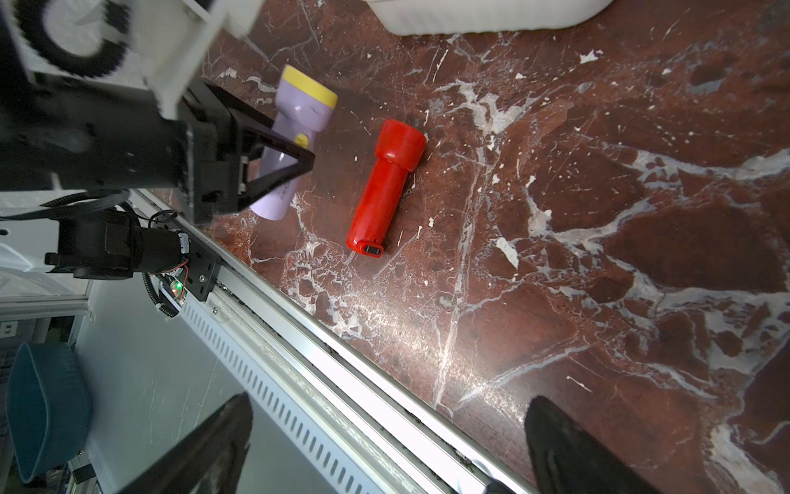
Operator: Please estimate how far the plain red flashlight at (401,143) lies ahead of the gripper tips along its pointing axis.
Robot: 201 mm or so.
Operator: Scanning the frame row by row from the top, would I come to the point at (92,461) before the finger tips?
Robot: No.
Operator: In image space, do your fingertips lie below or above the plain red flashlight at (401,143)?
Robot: In the picture, the fingertips are below the plain red flashlight at (401,143).
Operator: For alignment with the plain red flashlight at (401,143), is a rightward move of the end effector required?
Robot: Yes.
